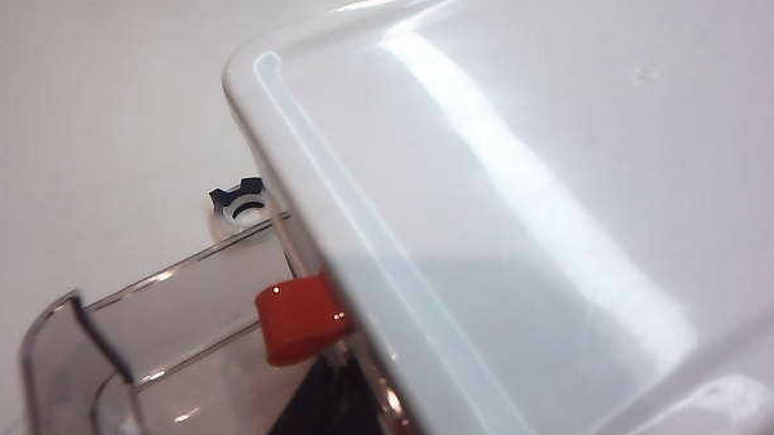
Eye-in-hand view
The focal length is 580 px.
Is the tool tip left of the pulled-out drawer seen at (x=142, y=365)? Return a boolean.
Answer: false
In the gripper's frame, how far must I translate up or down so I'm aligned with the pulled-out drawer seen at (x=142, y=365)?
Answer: 0.205 meters down
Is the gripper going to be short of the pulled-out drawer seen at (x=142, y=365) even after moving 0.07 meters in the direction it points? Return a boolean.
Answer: true
